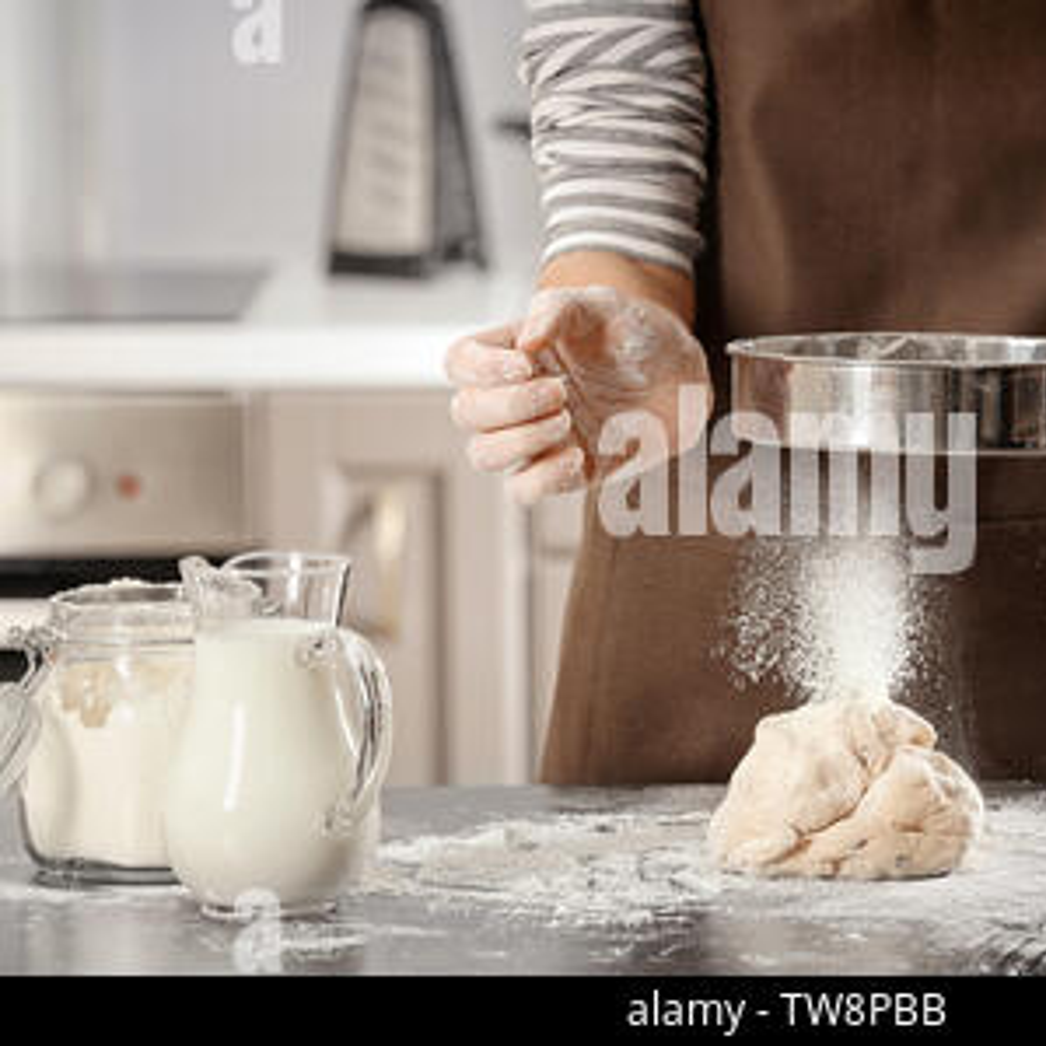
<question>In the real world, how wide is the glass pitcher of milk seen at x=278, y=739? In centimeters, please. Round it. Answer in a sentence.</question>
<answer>Side to side, the width of the glass pitcher of milk seen at x=278, y=739 is about 10 cm.</answer>
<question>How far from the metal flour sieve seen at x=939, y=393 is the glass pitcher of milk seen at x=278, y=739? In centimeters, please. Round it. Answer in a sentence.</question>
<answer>The glass pitcher of milk seen at x=278, y=739 and the metal flour sieve seen at x=939, y=393 sit about 37 cm from each other.</answer>
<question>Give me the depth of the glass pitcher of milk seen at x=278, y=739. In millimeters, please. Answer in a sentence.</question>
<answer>From the lens, the glass pitcher of milk seen at x=278, y=739 is about 1945 mm away.</answer>
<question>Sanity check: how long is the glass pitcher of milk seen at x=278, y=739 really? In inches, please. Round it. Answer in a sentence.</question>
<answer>The actual length of the glass pitcher of milk seen at x=278, y=739 is close to 7 in.</answer>
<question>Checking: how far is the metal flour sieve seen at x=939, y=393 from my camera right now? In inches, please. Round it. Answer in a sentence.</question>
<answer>The metal flour sieve seen at x=939, y=393 appears at a camera distance of 81 in.</answer>
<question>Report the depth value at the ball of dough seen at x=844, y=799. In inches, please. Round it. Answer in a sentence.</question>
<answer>From the lens, the ball of dough seen at x=844, y=799 is about 80 in away.</answer>
